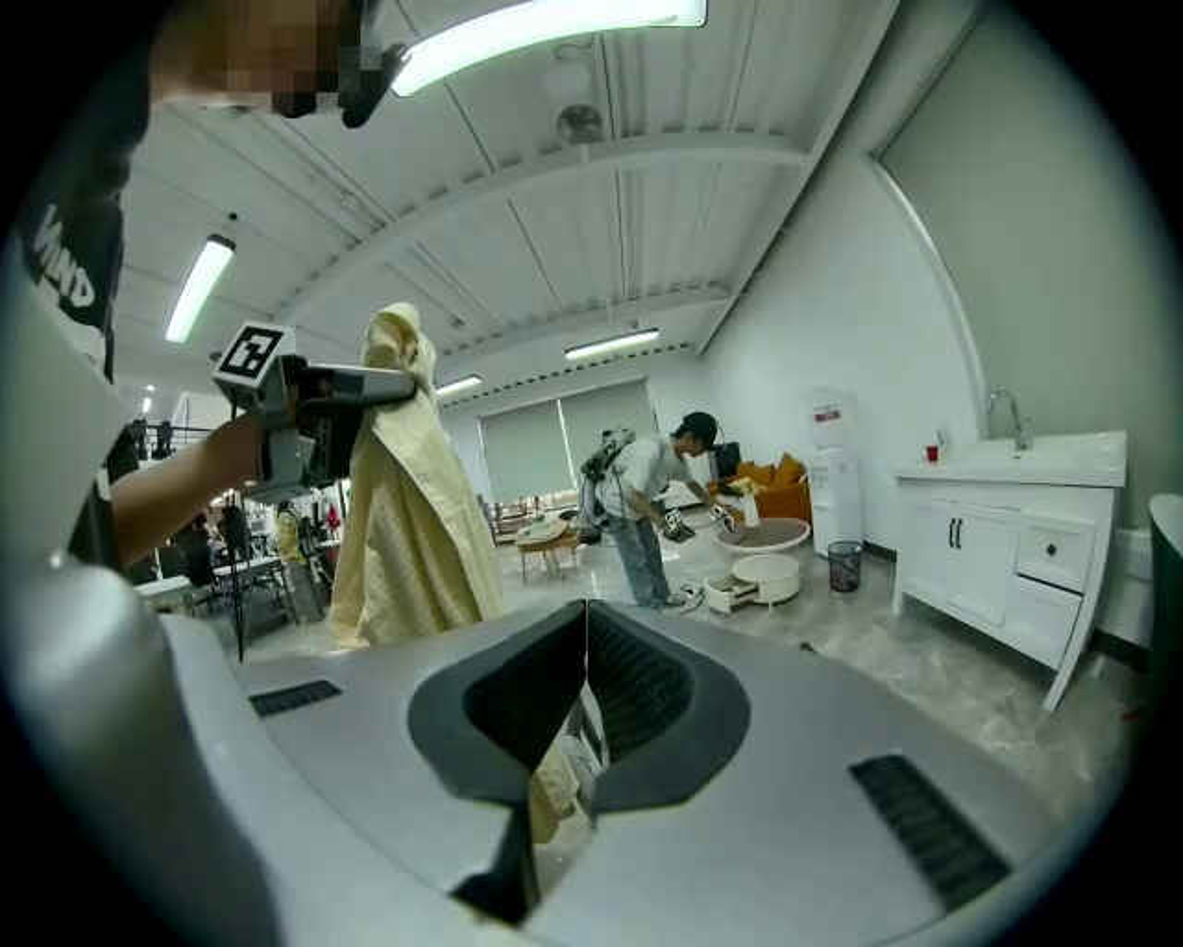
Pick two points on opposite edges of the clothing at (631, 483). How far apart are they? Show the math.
Physical size ~ 51.6 cm
Edge pixels: (604, 504), (673, 452)
Apparent size = sqrt((673 - 604)**2 + (504 - 452)**2) = 86 px
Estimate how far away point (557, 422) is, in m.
4.425
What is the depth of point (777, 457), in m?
2.893
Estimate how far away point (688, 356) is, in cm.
427.9
